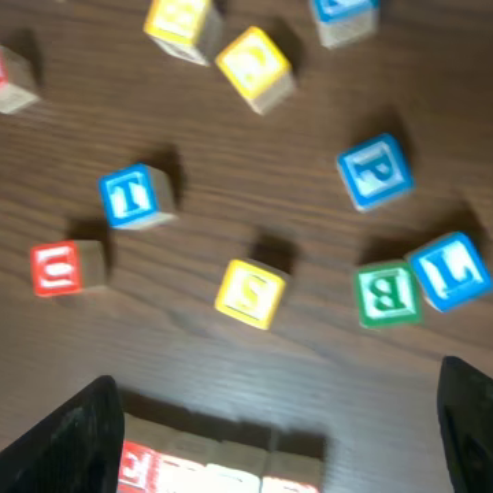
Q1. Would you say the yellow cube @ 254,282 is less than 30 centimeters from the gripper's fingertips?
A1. yes

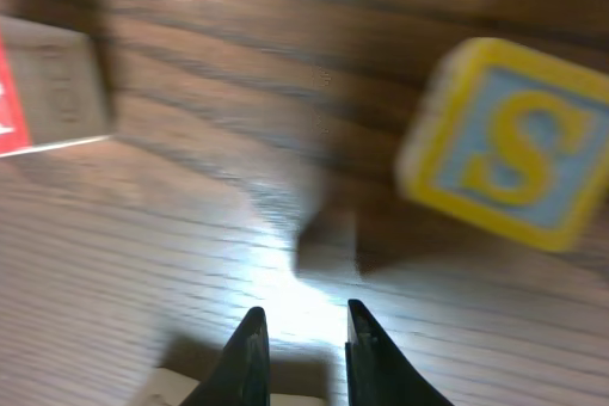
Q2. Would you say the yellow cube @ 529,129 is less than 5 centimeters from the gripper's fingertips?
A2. no

